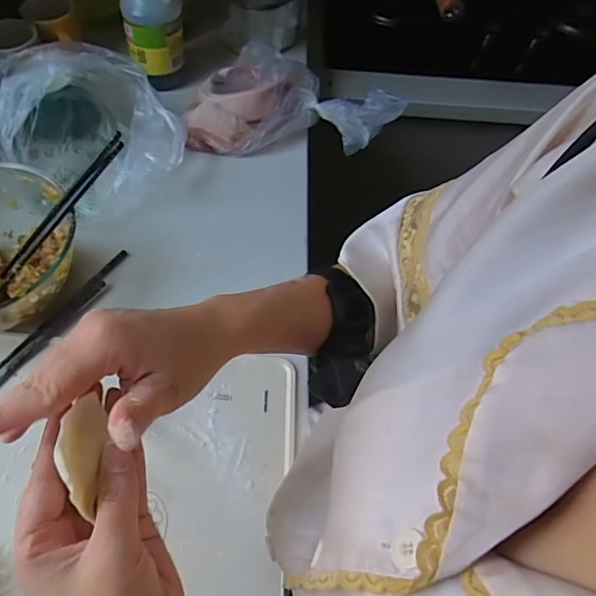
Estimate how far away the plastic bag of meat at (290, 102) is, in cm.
68.8
